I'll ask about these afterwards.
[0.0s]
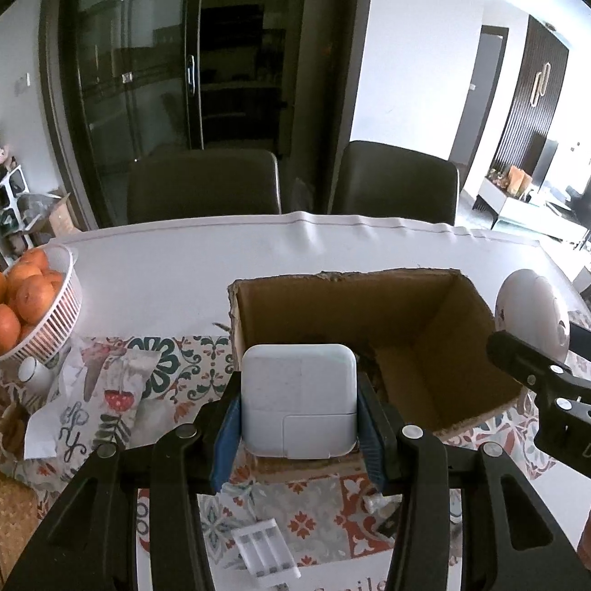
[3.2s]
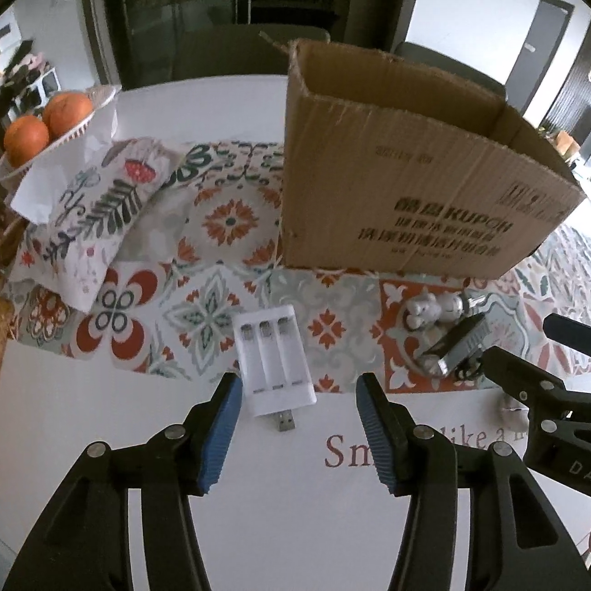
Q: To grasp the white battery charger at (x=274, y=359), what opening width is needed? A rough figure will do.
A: The true width of the white battery charger at (x=274, y=359) is 5cm.
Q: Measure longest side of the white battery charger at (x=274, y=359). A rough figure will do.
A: The longest measurement of the white battery charger at (x=274, y=359) is around 7cm.
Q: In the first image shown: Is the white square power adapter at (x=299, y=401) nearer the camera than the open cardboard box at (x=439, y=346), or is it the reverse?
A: Of the white square power adapter at (x=299, y=401) and the open cardboard box at (x=439, y=346), the shallower in depth is the white square power adapter.
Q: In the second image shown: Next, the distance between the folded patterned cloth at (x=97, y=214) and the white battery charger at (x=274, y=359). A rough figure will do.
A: Going straight from the folded patterned cloth at (x=97, y=214) to the white battery charger at (x=274, y=359) covers 20cm.
